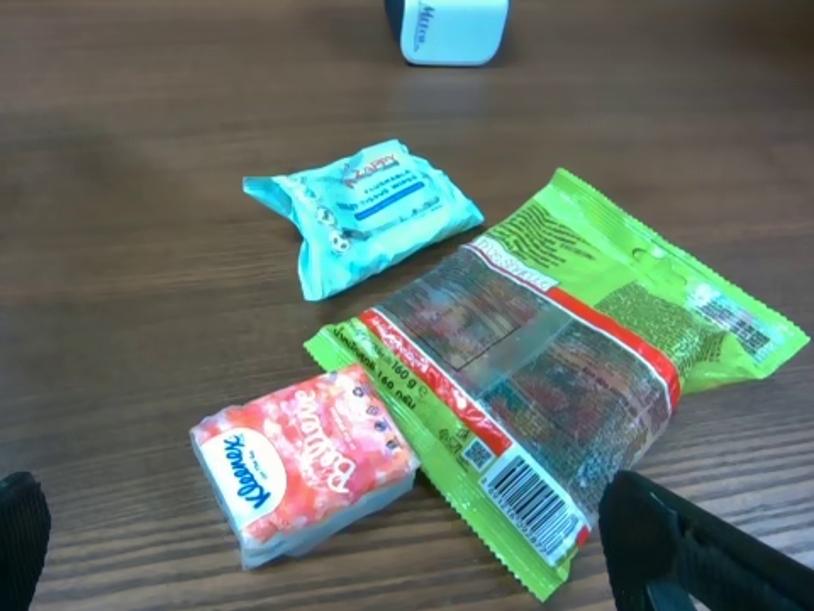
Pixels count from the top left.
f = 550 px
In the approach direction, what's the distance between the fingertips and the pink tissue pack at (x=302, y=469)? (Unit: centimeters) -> Approximately 8.4 cm.
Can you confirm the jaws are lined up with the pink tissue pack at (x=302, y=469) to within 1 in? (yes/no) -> no
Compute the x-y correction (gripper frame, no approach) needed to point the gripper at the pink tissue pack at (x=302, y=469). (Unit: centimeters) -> Left 1.0 cm, then down 7.0 cm.
